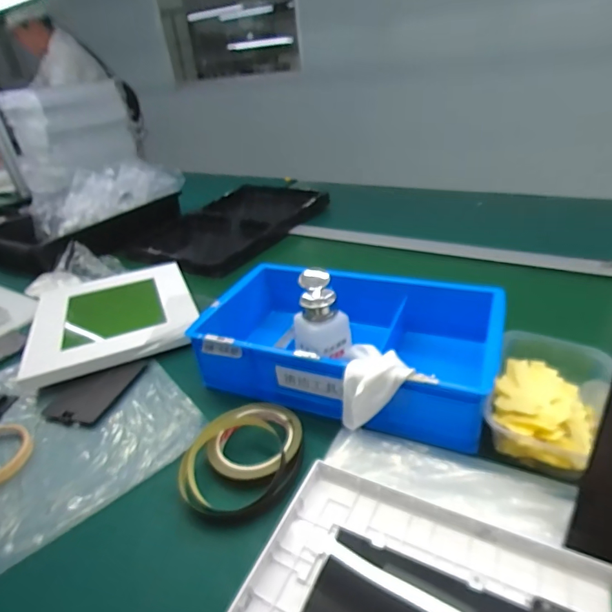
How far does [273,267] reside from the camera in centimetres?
65.6

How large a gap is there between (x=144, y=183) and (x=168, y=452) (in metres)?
0.755

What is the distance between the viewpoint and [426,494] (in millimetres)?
374

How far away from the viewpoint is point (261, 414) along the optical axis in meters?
0.475

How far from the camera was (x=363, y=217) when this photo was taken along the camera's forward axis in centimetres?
111.2

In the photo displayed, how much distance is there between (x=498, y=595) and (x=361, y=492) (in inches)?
4.81

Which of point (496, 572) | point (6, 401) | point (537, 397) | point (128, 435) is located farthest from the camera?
point (6, 401)

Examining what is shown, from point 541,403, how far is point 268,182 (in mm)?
1046

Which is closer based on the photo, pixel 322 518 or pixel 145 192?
pixel 322 518

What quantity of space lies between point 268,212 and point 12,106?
104.4cm

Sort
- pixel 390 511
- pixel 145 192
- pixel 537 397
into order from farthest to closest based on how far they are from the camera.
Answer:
pixel 145 192, pixel 537 397, pixel 390 511

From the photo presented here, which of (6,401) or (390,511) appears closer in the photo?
(390,511)

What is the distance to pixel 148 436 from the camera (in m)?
0.488

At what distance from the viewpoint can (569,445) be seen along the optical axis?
0.374 meters

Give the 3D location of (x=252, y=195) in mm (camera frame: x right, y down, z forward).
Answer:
(-149, -309, 1181)

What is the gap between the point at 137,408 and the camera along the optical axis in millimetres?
521

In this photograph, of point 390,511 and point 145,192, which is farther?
point 145,192

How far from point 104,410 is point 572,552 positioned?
50.3 cm

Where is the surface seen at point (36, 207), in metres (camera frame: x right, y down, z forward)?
(-0.675, -0.247, 1.058)

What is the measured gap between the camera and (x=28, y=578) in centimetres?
36.8

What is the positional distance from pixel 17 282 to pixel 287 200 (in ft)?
2.249

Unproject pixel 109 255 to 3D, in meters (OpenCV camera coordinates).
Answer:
(-0.428, -0.109, 0.920)

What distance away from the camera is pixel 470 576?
0.311 metres
